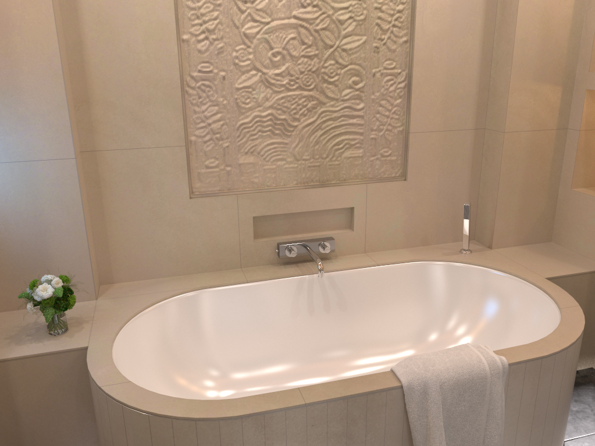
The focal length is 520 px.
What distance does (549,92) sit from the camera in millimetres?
2482

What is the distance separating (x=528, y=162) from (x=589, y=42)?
0.60 metres

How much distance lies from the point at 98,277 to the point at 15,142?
682 millimetres

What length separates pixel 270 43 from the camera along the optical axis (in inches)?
87.6

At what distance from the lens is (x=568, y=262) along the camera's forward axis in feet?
8.13

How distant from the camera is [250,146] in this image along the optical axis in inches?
91.9

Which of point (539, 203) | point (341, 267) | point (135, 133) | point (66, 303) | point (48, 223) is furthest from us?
point (539, 203)

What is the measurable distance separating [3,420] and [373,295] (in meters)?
1.59

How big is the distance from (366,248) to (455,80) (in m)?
0.93

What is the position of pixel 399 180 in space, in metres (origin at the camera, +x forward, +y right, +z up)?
(2.58, 0.51, 0.21)

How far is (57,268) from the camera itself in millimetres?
2082

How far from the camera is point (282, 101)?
2315mm

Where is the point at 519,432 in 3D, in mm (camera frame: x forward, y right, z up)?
(1793, 773, -730)

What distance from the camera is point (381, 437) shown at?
162cm

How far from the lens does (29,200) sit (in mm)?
1979

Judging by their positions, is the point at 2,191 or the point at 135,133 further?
the point at 135,133

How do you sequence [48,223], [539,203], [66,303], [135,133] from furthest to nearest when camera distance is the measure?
[539,203]
[135,133]
[48,223]
[66,303]

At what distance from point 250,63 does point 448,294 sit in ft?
4.71

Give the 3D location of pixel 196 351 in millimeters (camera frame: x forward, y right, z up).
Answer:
(2232, -438, -556)

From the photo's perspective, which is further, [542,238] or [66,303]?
[542,238]

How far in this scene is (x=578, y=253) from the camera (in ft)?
8.48

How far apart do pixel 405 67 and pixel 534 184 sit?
895mm

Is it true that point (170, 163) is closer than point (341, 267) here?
Yes
